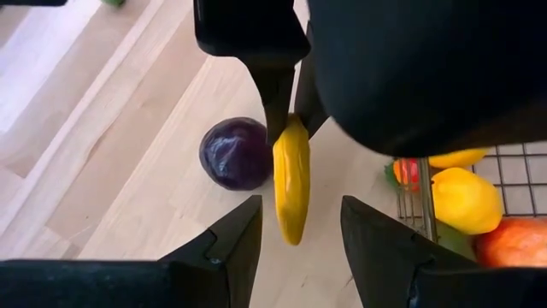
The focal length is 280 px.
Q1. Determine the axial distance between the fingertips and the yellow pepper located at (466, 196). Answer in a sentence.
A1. The gripper's remaining advance to be level with the yellow pepper located at (466, 196) is 88 millimeters.

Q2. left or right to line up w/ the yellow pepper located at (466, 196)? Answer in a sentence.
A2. To line up with the yellow pepper located at (466, 196), the gripper must shift right.

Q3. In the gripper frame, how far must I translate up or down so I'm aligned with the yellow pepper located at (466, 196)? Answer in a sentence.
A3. In the gripper's frame, the vertical correction needed to align with the yellow pepper located at (466, 196) is 43 millimeters down.

